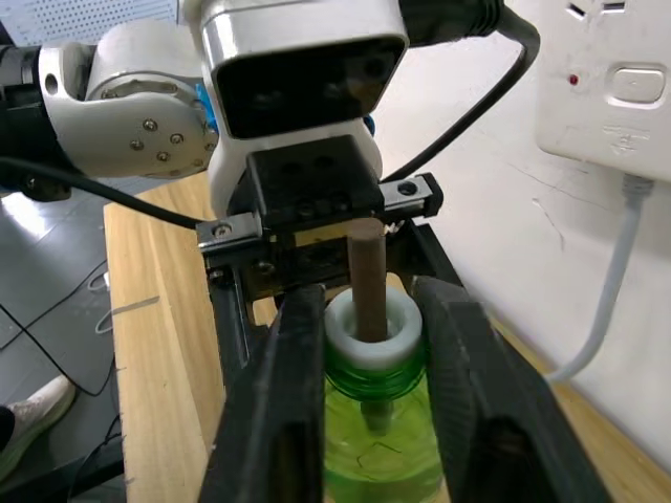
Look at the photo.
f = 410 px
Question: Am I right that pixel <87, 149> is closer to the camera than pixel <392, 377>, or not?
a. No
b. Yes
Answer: a

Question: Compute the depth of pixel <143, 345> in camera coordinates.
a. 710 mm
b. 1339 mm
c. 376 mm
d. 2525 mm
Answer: c

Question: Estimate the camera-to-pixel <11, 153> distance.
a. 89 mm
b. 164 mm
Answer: b

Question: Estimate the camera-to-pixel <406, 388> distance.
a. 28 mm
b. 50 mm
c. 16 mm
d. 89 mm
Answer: d

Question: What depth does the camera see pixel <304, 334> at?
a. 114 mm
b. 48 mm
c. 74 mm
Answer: c

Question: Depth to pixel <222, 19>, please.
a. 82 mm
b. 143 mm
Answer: a

